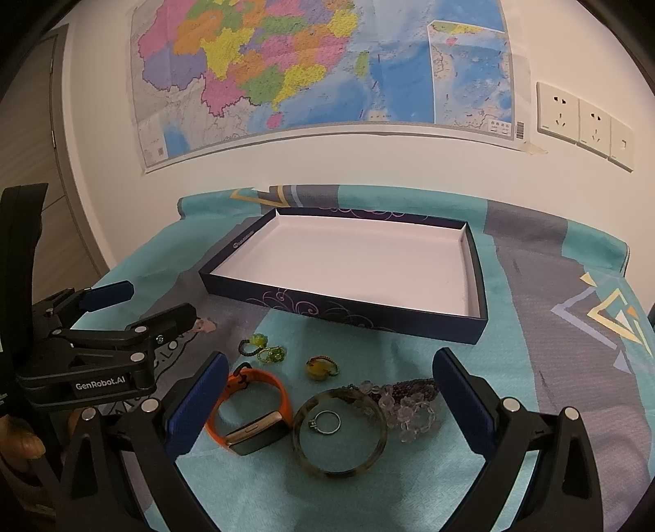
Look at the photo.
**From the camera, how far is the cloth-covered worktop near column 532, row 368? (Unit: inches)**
6.0 in.

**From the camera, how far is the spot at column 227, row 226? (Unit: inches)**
17.1 in.

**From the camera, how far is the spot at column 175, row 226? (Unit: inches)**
19.6 in.

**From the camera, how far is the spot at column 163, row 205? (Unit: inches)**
24.6 in.

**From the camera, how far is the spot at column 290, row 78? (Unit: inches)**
12.8 in.

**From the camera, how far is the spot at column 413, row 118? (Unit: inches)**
12.4 in.

